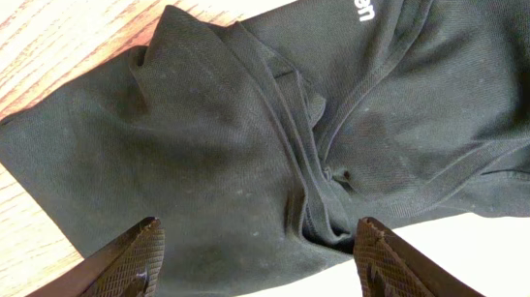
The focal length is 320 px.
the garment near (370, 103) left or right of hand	right
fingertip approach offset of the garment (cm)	11
